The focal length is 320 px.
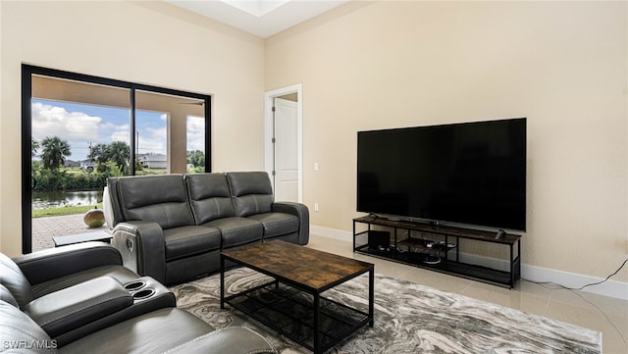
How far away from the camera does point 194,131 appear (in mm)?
5312

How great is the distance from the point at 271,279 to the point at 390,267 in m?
1.33

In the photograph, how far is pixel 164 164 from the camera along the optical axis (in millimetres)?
4910

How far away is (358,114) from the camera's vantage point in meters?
4.58

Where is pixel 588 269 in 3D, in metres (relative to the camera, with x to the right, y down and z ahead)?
(2.48, 0.83, 2.91)

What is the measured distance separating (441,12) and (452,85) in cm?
88

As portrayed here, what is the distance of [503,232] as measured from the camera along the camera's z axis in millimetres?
3145

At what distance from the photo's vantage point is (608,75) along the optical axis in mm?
2779

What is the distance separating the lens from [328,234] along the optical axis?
16.4 ft

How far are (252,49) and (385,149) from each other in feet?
10.9

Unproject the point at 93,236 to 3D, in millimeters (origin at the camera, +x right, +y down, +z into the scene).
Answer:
(-2729, 741, 3992)

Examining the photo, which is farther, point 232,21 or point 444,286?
point 232,21

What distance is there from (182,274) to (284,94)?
3.72 m

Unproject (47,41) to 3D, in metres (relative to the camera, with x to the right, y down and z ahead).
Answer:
(-3.03, -1.54, 3.67)

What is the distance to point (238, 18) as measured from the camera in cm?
509

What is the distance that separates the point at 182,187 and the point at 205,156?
182 cm

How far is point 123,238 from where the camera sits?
296cm

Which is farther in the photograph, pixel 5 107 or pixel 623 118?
pixel 5 107

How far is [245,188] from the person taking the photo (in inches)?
167

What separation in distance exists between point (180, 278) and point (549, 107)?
12.6 ft

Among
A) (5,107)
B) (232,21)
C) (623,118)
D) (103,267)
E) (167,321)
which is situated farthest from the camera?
(232,21)

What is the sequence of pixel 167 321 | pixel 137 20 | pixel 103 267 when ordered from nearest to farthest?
pixel 167 321 < pixel 103 267 < pixel 137 20

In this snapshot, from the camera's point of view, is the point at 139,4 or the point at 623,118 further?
the point at 139,4
